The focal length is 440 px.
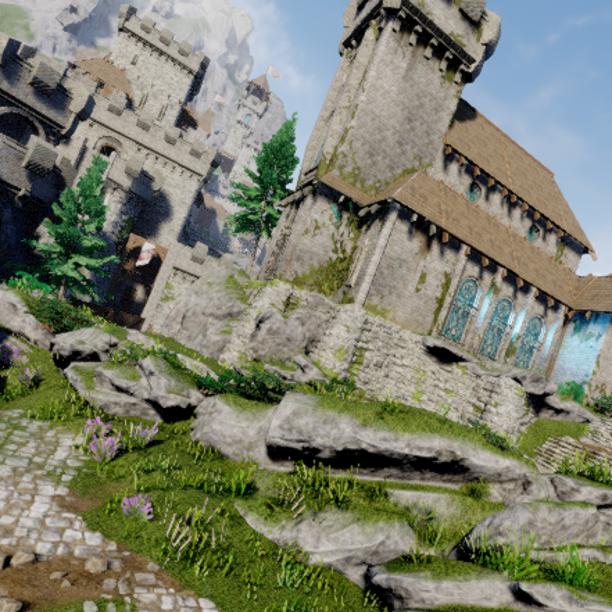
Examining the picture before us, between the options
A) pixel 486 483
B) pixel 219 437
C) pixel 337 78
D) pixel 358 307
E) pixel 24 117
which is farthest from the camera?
pixel 24 117

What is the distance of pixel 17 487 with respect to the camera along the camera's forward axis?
9.00 m

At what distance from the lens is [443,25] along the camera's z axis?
85.6ft

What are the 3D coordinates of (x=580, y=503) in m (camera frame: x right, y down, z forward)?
(5.81, 4.16, 8.51)

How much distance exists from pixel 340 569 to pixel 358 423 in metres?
3.42

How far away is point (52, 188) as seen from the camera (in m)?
34.7

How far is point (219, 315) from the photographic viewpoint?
26417mm

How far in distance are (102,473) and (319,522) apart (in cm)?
516

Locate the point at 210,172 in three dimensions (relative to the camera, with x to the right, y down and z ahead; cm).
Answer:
(-1136, -1614, 5753)

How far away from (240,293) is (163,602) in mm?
22526

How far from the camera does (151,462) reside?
11364 millimetres

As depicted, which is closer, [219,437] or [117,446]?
[117,446]

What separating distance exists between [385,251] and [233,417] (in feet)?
42.5

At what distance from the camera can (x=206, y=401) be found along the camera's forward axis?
14.2 m

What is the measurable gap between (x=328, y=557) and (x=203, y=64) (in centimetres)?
7243

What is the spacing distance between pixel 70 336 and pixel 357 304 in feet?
40.2

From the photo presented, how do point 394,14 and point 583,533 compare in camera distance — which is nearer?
point 583,533

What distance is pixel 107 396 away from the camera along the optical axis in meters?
14.0

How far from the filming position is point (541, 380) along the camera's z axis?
1985 cm

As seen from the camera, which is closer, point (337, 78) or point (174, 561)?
point (174, 561)

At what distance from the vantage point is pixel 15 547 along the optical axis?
23.7ft

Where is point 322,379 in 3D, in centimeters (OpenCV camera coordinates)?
(80, 327, 1943)

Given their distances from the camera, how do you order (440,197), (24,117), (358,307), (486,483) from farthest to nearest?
(24,117), (440,197), (358,307), (486,483)
